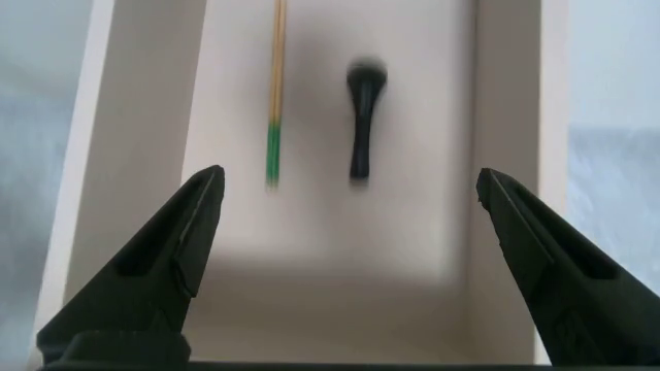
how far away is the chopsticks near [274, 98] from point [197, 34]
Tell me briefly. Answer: ~11.9cm
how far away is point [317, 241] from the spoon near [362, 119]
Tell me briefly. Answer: ~15.0cm
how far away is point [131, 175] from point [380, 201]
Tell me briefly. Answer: ~25.4cm
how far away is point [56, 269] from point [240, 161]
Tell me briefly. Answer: ~20.6cm
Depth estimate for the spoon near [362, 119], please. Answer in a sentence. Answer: The camera is 38.9cm from the spoon near [362, 119].
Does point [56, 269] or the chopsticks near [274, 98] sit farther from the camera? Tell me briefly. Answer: Looks like the chopsticks near [274, 98].
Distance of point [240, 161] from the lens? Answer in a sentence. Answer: That's 40.2cm.
